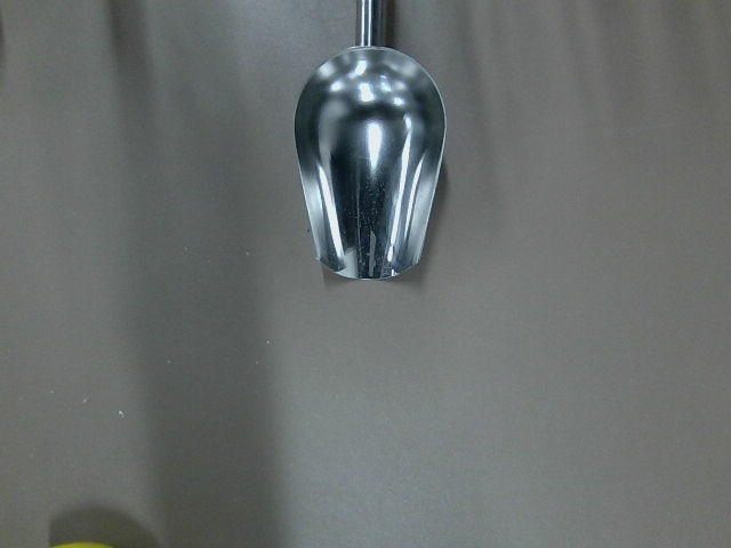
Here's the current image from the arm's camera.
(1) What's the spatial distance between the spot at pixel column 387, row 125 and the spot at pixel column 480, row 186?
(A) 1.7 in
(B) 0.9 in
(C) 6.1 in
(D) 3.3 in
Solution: D
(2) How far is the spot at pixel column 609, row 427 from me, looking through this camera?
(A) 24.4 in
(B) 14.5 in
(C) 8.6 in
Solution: B
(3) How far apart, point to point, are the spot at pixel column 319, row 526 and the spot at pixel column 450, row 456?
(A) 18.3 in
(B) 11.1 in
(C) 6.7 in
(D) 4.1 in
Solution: D
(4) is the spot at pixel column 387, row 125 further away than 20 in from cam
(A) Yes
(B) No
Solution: B
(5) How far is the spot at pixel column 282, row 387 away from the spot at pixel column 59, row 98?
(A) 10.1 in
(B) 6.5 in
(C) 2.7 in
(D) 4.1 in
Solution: A
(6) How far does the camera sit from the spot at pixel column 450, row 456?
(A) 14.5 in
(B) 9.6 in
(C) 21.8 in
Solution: A
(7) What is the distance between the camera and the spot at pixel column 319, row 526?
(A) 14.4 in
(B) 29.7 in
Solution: A
